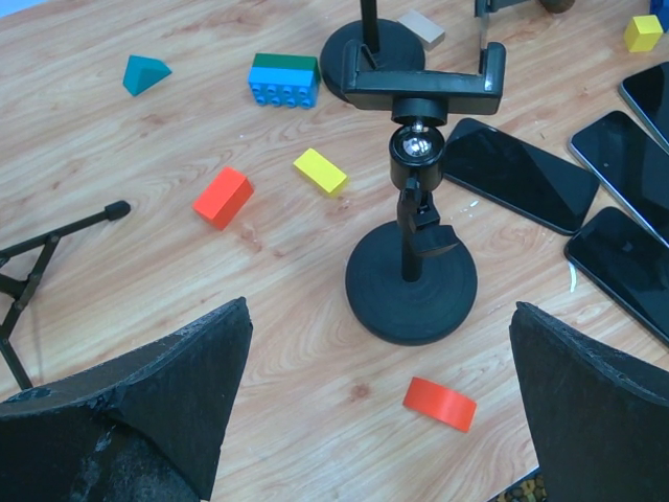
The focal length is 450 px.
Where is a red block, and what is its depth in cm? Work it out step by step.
Pixel: (227, 194)
Edges: (205, 220), (243, 175)
Apparent size = sqrt((243 - 205)^2 + (220 - 175)^2) = 59 px
True size: about 5.2 cm
Distance = focal length * true size / apparent size = 450 * 5.2 / 59 = 39.7 cm
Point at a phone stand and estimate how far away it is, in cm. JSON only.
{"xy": [411, 274], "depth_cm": 36.1}
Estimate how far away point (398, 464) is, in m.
0.34
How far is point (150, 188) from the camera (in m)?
0.44
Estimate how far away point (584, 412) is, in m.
0.10
